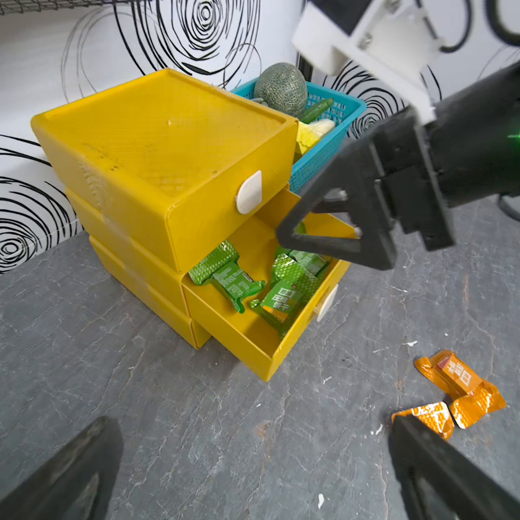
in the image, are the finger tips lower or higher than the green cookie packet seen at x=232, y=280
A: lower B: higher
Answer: A: lower
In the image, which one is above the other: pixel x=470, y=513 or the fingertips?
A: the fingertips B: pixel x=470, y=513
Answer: A: the fingertips
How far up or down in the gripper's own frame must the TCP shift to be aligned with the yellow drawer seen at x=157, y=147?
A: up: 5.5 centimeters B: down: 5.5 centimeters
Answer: A: up: 5.5 centimeters
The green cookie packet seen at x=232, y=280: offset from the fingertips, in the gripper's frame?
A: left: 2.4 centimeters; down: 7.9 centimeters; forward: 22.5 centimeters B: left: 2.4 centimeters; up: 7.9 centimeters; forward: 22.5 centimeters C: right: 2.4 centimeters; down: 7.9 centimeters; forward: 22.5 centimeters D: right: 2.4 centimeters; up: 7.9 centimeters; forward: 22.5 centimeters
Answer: A: left: 2.4 centimeters; down: 7.9 centimeters; forward: 22.5 centimeters
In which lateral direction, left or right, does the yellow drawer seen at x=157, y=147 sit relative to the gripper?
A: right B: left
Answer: B: left
